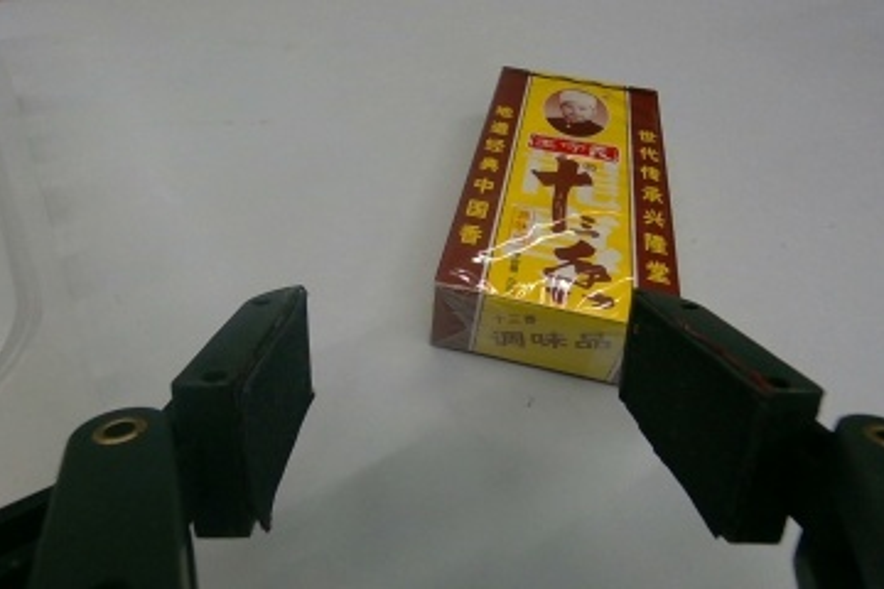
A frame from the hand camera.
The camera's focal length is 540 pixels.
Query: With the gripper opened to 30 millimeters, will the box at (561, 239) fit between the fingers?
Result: No.
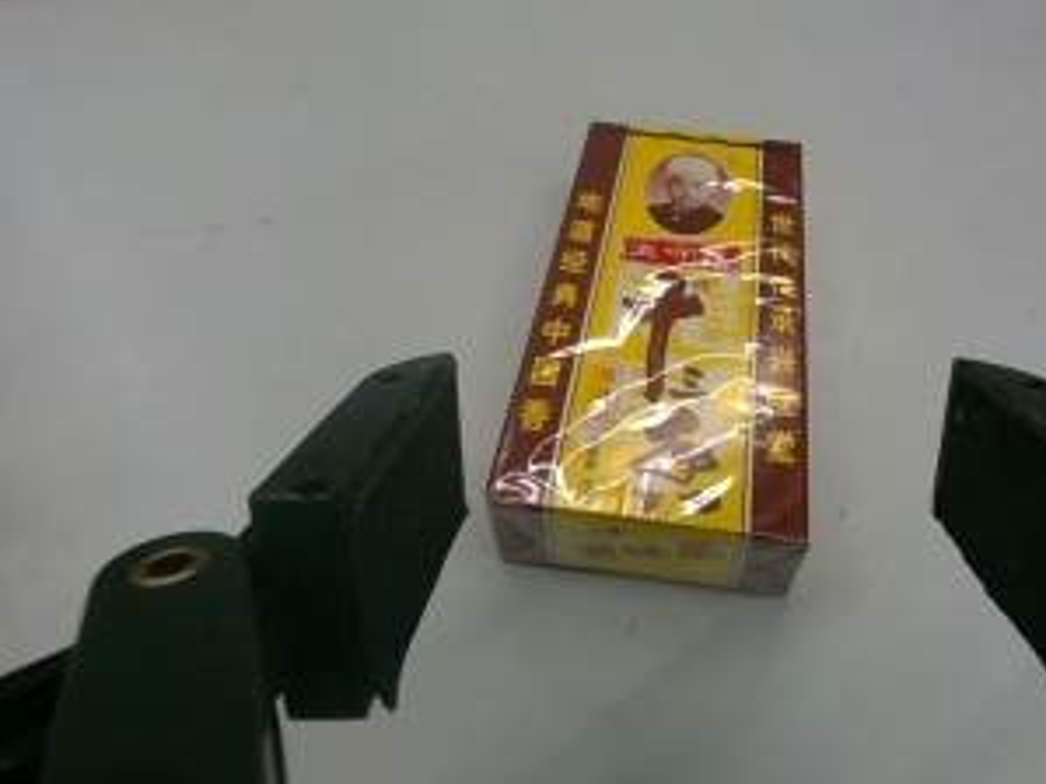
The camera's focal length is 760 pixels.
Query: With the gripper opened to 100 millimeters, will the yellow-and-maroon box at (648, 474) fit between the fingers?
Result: Yes.
